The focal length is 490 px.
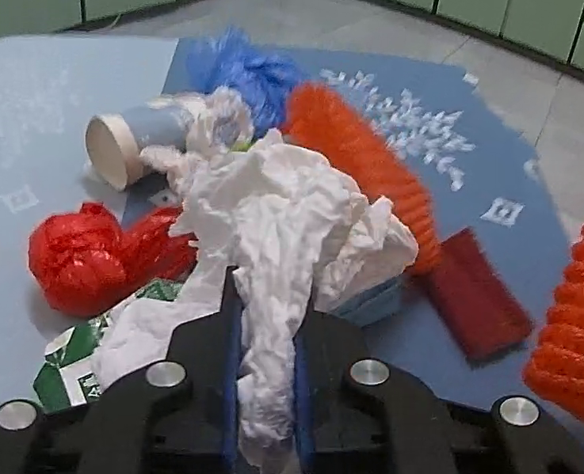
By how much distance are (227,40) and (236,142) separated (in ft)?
0.357

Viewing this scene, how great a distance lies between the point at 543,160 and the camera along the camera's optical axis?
4.415ft

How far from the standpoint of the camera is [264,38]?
1.790m

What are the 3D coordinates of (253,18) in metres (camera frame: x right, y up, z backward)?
(-0.160, 0.939, -1.942)

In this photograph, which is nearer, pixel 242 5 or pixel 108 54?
pixel 108 54

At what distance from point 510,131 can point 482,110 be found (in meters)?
0.049

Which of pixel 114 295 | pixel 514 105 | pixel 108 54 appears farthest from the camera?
pixel 514 105

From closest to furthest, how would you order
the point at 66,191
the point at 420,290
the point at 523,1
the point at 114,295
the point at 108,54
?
the point at 114,295 → the point at 420,290 → the point at 66,191 → the point at 108,54 → the point at 523,1

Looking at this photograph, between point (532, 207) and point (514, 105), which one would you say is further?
point (514, 105)

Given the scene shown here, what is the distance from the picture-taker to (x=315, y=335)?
9.4cm

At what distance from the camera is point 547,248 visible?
1.011ft

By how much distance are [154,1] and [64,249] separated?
197.1 centimetres

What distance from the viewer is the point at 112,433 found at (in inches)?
2.57

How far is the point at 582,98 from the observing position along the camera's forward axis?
68.79 inches

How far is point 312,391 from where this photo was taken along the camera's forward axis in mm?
80

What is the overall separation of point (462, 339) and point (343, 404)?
0.630 feet

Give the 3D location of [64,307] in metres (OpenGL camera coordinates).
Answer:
(-0.113, -0.039, -0.225)

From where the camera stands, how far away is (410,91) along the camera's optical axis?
18.40 inches

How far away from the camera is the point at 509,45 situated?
2015 millimetres

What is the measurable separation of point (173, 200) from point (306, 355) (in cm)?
24.2

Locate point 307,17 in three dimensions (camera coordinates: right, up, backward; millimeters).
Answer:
(80, 979, -2025)

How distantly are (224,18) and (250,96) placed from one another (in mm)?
1801

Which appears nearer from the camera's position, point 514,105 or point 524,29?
point 514,105
